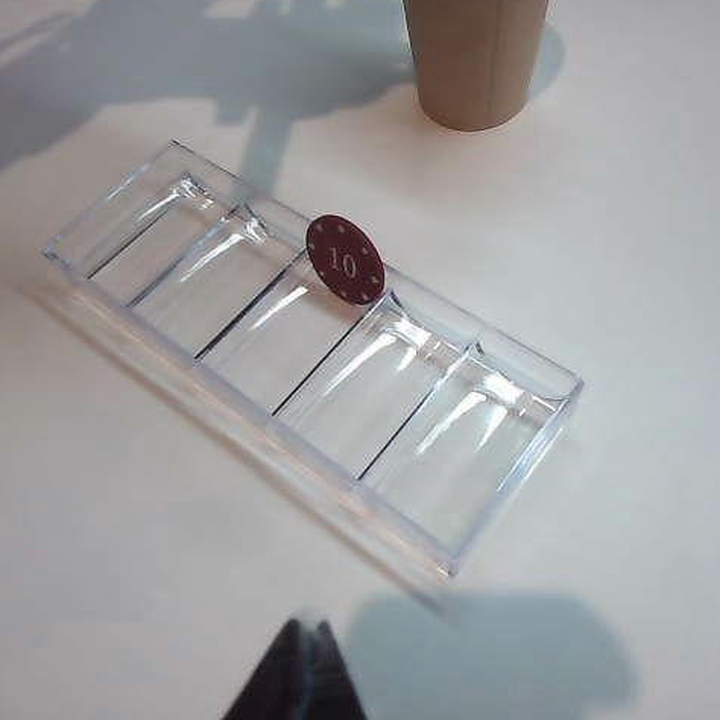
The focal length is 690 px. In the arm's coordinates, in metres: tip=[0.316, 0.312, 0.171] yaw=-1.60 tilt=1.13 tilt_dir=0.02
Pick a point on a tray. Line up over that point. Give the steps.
Tray: at (404, 415)
Where the gripper would land: below the image
Offset right in the image ≈ 0.006 m
Offset up in the image ≈ 0.099 m
Image right, in the arm's axes = (cos(yaw), sin(yaw)) = (cos(-1.60), sin(-1.60)) = (-0.029, -1.000)
Image up, in the arm's axes = (-sin(yaw), cos(yaw)) = (1.000, -0.029)
Move = offset right × image right + offset up × image up = 0.006 × (-0.029, -1.000) + 0.099 × (1.000, -0.029) = (0.099, -0.009) m
Goal = tip + move = (0.316, 0.312) + (0.099, -0.009) = (0.415, 0.303) m
Length of the move = √(0.099² + (-0.009)²) = 0.099 m
Lined up before moving (within 0.02 m)? 0.099 ≥ 0.02, so no
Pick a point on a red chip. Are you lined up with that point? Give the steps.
Red chip: at (344, 257)
Where the gripper would land: below the image
Offset right in the image ≈ -0.014 m
Offset up in the image ≈ 0.153 m
Image right, in the arm's axes = (cos(yaw), sin(yaw)) = (cos(-1.60), sin(-1.60)) = (-0.029, -1.000)
Image up, in the arm's axes = (-sin(yaw), cos(yaw)) = (1.000, -0.029)
Move = offset right × image right + offset up × image up = -0.014 × (-0.029, -1.000) + 0.153 × (1.000, -0.029) = (0.153, 0.010) m
Goal = tip + move = (0.316, 0.312) + (0.153, 0.010) = (0.469, 0.322) m
Length of the move = √(0.153² + 0.010²) = 0.153 m
Lined up (within 0.02 m)? 0.153 ≥ 0.02, so no
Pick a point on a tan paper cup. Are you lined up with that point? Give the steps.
Tan paper cup: at (473, 37)
Where the gripper would land: below the image
Offset right in the image ≈ 0.039 m
Offset up in the image ≈ 0.239 m
Image right, in the arm's axes = (cos(yaw), sin(yaw)) = (cos(-1.60), sin(-1.60)) = (-0.029, -1.000)
Image up, in the arm's axes = (-sin(yaw), cos(yaw)) = (1.000, -0.029)
Move = offset right × image right + offset up × image up = 0.039 × (-0.029, -1.000) + 0.239 × (1.000, -0.029) = (0.238, -0.046) m
Goal = tip + move = (0.316, 0.312) + (0.238, -0.046) = (0.554, 0.266) m
Length of the move = √(0.238² + (-0.046)²) = 0.242 m
Lined up (within 0.02 m)? 0.242 ≥ 0.02, so no
